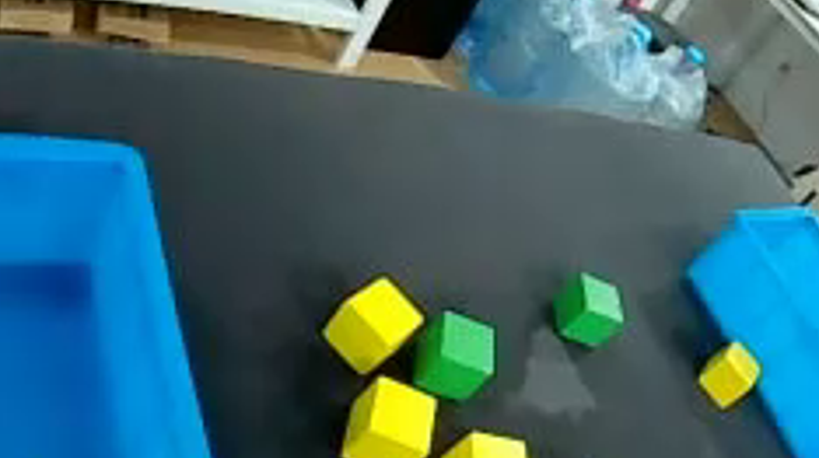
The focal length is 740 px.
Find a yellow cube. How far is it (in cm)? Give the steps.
Position in the image: (393, 421)
Edge pixels: (350, 414), (430, 441)
Span in pixels = sqrt((430 - 350)^2 + (441 - 414)^2) = 84 px
Real span ≈ 3.7 cm
Distance = focal length * real span / span in pixels = 740 * 3.7 / 84 = 32.6 cm
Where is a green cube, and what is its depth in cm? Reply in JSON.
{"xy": [456, 358], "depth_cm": 34.6}
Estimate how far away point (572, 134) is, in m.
0.614
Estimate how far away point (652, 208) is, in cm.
59.3
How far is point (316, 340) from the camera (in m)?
0.356
